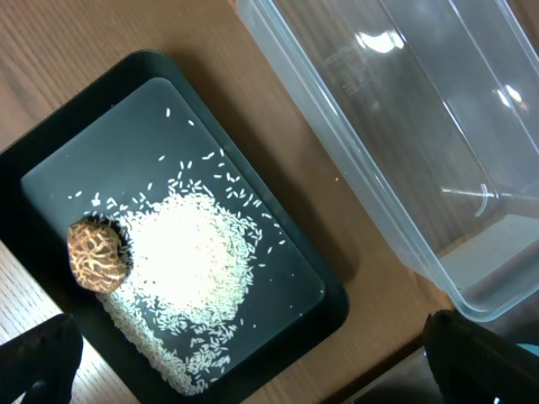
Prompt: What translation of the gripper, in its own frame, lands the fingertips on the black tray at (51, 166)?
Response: left by 0.175 m, then down by 0.037 m, then forward by 0.223 m

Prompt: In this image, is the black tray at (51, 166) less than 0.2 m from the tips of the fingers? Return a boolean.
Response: false

